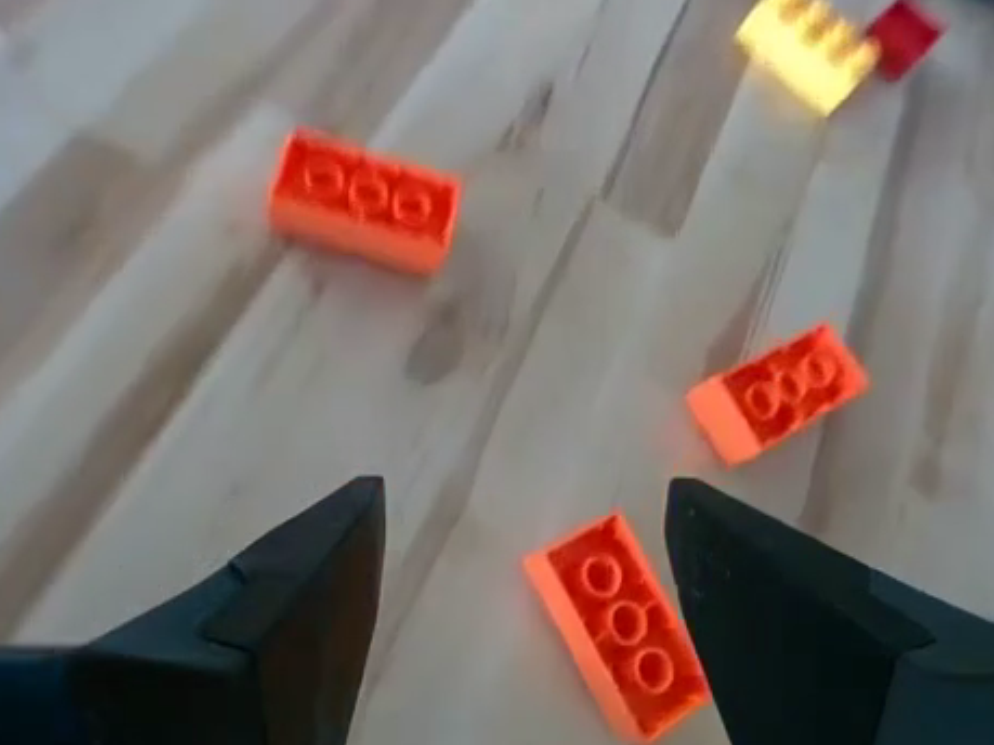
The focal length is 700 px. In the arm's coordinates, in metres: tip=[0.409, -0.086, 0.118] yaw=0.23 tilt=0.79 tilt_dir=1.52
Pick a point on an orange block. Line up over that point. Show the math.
Orange block: at (620, 624)
Where the gripper would land: (403, 603)
Gap right in the image ≈ 0.066 m
Gap up in the image ≈ -0.007 m
Image right, in the arm's axes = (cos(yaw), sin(yaw)) = (cos(0.23), sin(0.23)) = (0.974, 0.228)
Image up, in the arm's axes = (-sin(yaw), cos(yaw)) = (-0.228, 0.974)
Move = gap right * image right + gap up * image up = 0.066 * (0.974, 0.228) + (-0.007) * (-0.228, 0.974) = (0.066, 0.008) m
Goal = tip + move = (0.409, -0.086) + (0.066, 0.008) = (0.475, -0.078) m
Distance to move = sqrt(0.066^2 + 0.008^2) = 0.066 m
Lined up to begin with (within 0.02 m)? 0.066 >= 0.02, so no
